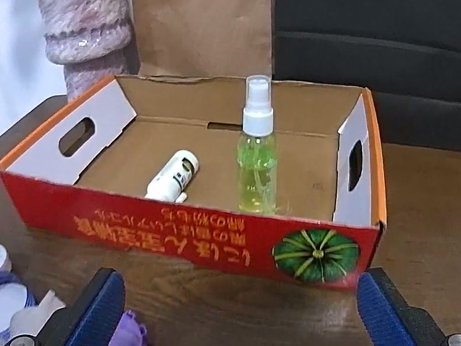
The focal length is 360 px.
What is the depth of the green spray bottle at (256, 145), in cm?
26.5
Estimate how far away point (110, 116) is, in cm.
43.0
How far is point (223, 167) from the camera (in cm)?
38.1
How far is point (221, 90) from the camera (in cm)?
42.4
